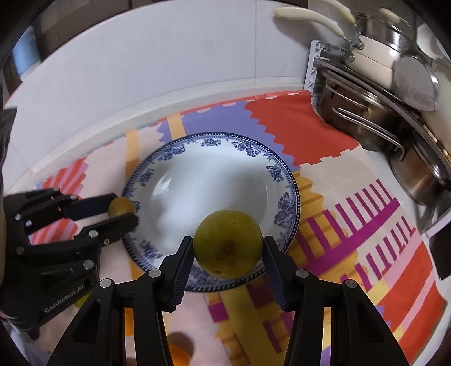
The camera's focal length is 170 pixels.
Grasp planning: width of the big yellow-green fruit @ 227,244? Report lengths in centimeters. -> 4.2
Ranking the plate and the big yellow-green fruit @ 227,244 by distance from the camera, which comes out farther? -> plate
